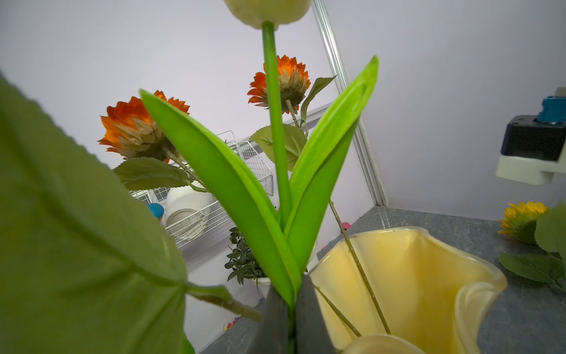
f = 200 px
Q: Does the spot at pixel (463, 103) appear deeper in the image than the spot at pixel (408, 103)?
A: No.
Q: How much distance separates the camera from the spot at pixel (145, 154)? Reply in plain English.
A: The spot at pixel (145, 154) appears at a camera distance of 20.7 centimetres.
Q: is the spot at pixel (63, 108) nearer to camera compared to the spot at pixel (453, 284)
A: No.
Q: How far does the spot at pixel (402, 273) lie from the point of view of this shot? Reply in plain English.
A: Measured from the camera, the spot at pixel (402, 273) is 20.5 centimetres away.
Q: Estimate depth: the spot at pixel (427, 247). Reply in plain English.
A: Measured from the camera, the spot at pixel (427, 247) is 18.5 centimetres away.
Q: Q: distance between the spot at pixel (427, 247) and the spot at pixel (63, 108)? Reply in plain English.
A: Straight-line distance, the spot at pixel (427, 247) to the spot at pixel (63, 108): 63.1 centimetres.
